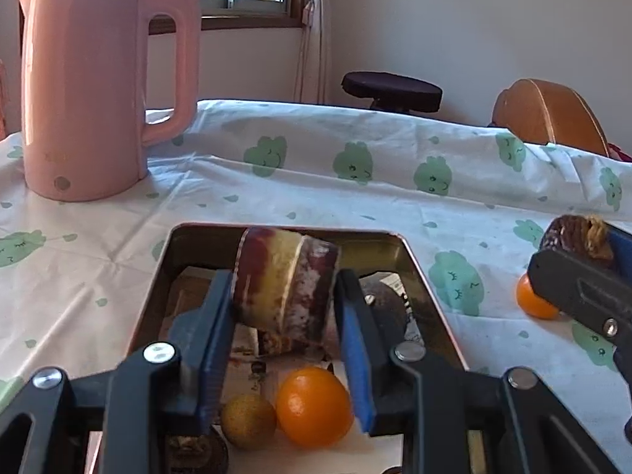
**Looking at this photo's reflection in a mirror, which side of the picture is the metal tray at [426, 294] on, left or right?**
left

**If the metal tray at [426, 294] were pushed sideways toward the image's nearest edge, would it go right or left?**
right

